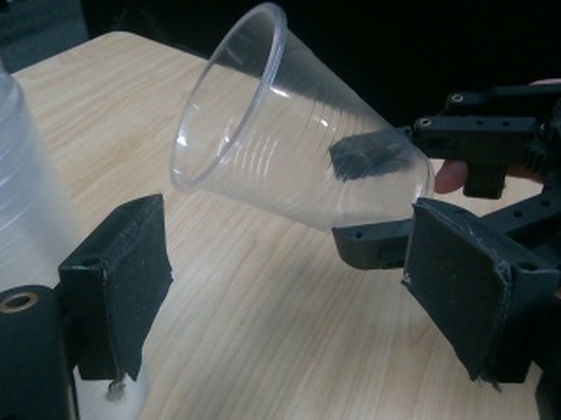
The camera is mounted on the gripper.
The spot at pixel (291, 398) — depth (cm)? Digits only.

22.0

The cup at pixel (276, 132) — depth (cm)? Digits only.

11.9

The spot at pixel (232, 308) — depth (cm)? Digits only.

25.2

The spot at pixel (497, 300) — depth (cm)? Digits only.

7.3

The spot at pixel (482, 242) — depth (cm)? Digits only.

7.9

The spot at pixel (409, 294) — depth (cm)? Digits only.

28.3

